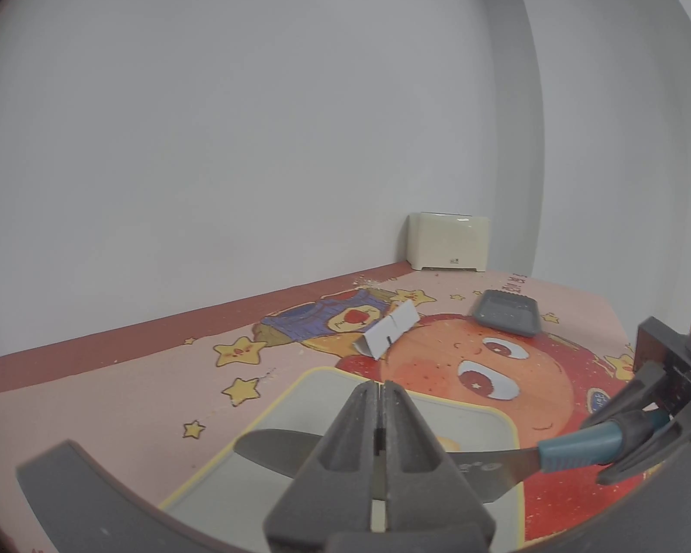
Point (x=316, y=104) — depth?
a) 23.5 centimeters
b) 40.1 centimeters
c) 68.3 centimeters
b)
Which is farther from the spot the photo was taken from, point (x=184, y=263) or point (x=546, y=194)?
a) point (x=184, y=263)
b) point (x=546, y=194)
b)
Compare the depth of point (x=491, y=411) and point (x=266, y=249); which is closer to the camera?
a) point (x=266, y=249)
b) point (x=491, y=411)
b)
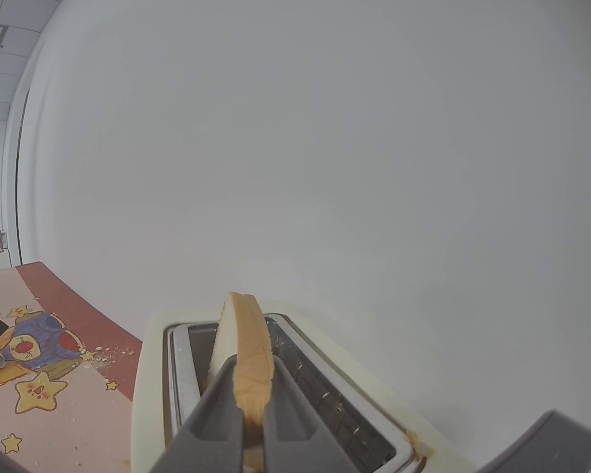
Point (x=324, y=155) — depth?
a) 112.1 centimeters
b) 33.7 centimeters
c) 18.5 centimeters
d) 61.5 centimeters
c)
Which is farther from the spot the photo was taken from, point (x=71, y=193) or point (x=125, y=77)?
a) point (x=71, y=193)
b) point (x=125, y=77)
a)
Compare the depth of point (x=77, y=136) and point (x=339, y=184); which is closer to the camera?
a) point (x=77, y=136)
b) point (x=339, y=184)
b)
